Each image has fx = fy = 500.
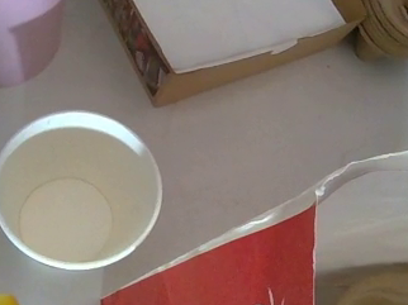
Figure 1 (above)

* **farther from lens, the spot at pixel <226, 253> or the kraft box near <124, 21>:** the kraft box near <124, 21>
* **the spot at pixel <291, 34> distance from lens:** 0.44 m
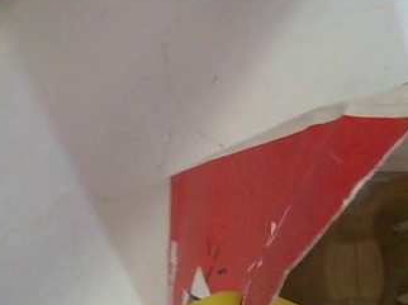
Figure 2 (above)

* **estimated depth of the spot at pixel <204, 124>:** 0.33 m
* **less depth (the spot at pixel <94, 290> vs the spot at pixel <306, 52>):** the spot at pixel <94, 290>
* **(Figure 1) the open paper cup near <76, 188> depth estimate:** 0.36 m
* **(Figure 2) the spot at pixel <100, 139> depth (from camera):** 0.31 m
